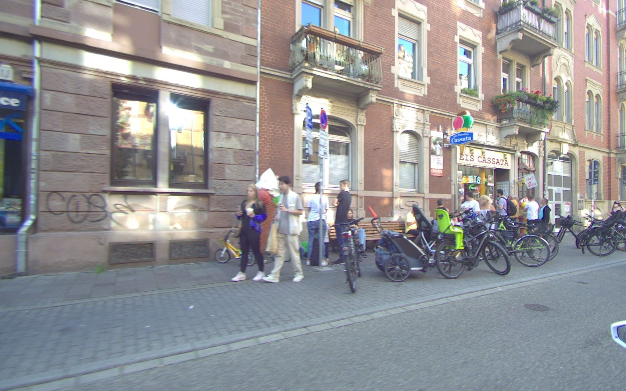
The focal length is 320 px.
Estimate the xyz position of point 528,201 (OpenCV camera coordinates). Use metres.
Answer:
(8.13, 0.13, 12.24)

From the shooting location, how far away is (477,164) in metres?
12.3

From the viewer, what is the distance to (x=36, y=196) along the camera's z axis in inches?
223

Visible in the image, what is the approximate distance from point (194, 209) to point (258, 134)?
7.67 feet

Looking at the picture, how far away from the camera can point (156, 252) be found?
21.5 feet

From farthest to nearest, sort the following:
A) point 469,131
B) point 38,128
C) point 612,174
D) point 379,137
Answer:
point 612,174
point 469,131
point 379,137
point 38,128

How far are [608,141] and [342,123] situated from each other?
18.9 metres

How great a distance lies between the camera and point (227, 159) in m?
7.41

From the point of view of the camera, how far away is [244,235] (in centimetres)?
566

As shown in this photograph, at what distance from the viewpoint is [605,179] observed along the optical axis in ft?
61.1

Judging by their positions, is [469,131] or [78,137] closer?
[78,137]

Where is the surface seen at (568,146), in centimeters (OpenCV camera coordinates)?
(1296, -253, 1647)

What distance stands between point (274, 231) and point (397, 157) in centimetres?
626

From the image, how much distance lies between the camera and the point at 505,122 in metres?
12.8

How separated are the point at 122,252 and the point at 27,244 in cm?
143

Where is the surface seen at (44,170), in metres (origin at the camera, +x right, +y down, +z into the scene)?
(-4.83, -0.46, 5.71)

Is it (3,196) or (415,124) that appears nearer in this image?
(3,196)

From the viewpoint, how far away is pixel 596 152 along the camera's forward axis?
1818 centimetres

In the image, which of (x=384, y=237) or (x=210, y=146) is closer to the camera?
(x=384, y=237)

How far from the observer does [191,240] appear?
22.9 ft

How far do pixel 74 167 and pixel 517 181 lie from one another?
15324 millimetres

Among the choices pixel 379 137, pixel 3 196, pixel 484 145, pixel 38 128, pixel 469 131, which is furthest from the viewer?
pixel 484 145

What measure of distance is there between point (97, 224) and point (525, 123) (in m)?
14.8
